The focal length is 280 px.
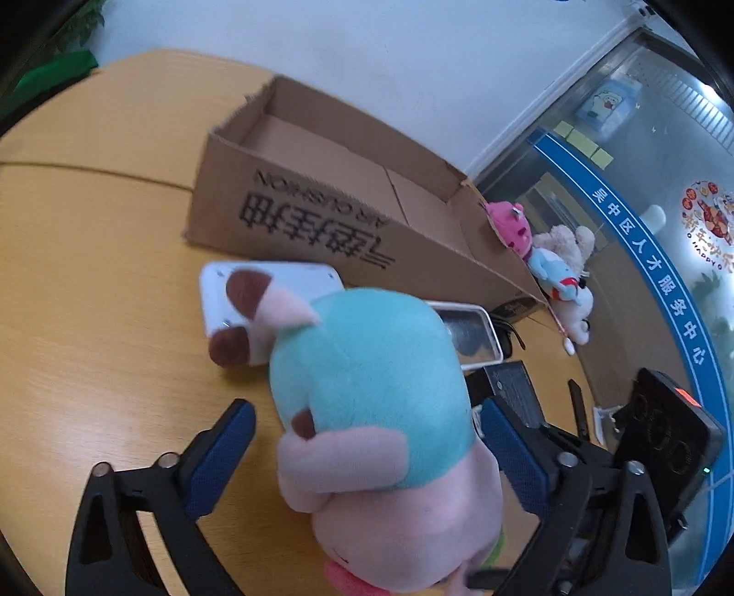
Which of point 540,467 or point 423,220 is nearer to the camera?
point 540,467

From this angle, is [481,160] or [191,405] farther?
[481,160]

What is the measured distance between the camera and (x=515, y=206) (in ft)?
1.897

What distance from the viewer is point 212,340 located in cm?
13.2

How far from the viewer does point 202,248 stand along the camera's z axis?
184 millimetres

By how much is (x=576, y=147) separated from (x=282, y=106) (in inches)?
42.80

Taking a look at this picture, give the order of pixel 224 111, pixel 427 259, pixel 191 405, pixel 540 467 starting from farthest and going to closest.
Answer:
pixel 224 111 → pixel 427 259 → pixel 191 405 → pixel 540 467

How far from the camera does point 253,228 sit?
0.580 ft

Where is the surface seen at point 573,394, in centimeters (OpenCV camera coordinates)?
(45.6, 17.0, 48.5)

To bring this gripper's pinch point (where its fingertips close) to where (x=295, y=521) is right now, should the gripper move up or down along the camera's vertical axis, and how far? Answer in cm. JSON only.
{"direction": "down", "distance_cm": 8.1}

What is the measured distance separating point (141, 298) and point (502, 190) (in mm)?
1300

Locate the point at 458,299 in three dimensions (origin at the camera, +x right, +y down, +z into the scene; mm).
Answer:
(98, -20, 291)

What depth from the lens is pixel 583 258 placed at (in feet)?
2.233

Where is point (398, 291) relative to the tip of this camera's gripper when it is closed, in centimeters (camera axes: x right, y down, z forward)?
(3.0, -6.0, 13.6)

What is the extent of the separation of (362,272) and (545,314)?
63.4 cm

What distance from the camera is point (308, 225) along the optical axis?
0.183m

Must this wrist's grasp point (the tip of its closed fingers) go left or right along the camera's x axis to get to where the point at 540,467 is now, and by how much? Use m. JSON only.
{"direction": "right", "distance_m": 0.051}

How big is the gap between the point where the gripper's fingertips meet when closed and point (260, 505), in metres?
0.090

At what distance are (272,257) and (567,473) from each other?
218 millimetres

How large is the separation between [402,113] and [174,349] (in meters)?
1.050

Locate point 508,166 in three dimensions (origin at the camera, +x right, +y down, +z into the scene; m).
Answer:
(0.622, -0.670, 1.002)

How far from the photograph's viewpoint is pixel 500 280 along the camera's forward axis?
0.268m

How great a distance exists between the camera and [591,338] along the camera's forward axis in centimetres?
68.2

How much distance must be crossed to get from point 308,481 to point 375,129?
51.7 cm

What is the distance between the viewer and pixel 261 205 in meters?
0.161

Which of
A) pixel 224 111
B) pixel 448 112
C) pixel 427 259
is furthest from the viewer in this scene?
pixel 448 112

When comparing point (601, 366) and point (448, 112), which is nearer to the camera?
point (601, 366)
